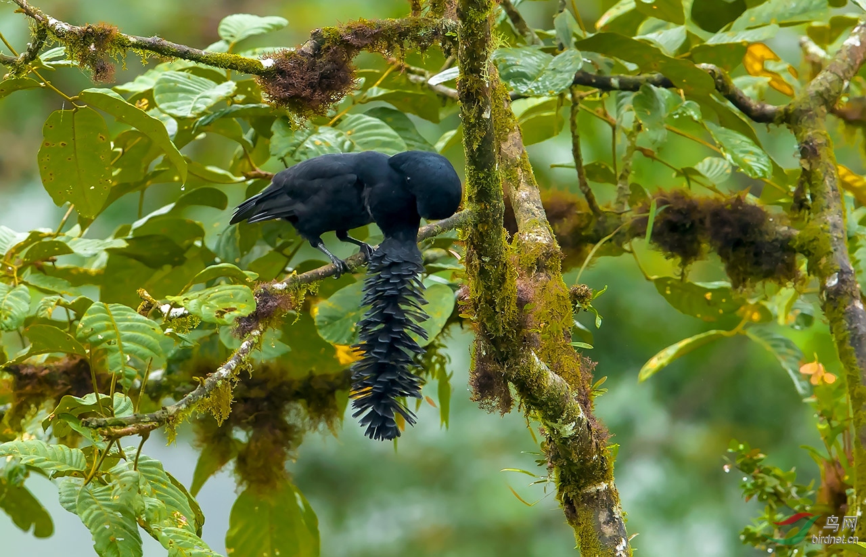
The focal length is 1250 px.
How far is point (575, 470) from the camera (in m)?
1.66
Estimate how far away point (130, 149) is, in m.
2.12
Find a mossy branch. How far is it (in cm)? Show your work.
Position in the image: (241, 352)
Edges: (113, 436), (466, 210)
Apparent size = √((466 − 113)² + (436 − 210)²) = 419 px
True size ≈ 49.2 cm
Distance = focal length × true size ÷ apparent size = 1250 × 49.2 ÷ 419 = 146.8 cm
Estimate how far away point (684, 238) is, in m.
2.27
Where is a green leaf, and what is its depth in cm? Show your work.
Position in the image: (649, 61)
Edges: (582, 40), (714, 85)
Apparent size = √((714 − 582)² + (85 − 40)²) = 139 px
True size ≈ 22.4 cm
Distance = focal length × true size ÷ apparent size = 1250 × 22.4 ÷ 139 = 201.4 cm
